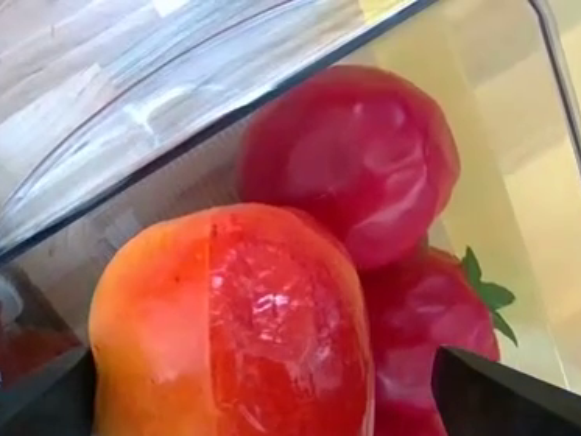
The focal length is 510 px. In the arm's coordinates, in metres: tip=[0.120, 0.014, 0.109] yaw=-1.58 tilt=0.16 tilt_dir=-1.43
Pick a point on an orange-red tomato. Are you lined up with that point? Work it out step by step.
Orange-red tomato: pixel (239, 366)
Going straight down, the gripper lands at: (266, 374)
Gap right in the image ≈ -0.009 m
Gap up in the image ≈ 0.012 m
Image right, in the arm's axes = (cos(yaw), sin(yaw)) = (cos(-1.58), sin(-1.58)) = (-0.009, -1.000)
Image up, in the arm's axes = (-sin(yaw), cos(yaw)) = (1.000, -0.009)
Move = gap right × image right + gap up × image up = -0.009 × (-0.009, -1.000) + 0.012 × (1.000, -0.009) = (0.012, 0.009) m
New position = tip + move = (0.120, 0.014) + (0.012, 0.009) = (0.132, 0.023) m
Distance to move = √(0.012² + 0.009²) = 0.015 m
Lined up (within 0.02 m)? 0.015 < 0.02, so yes
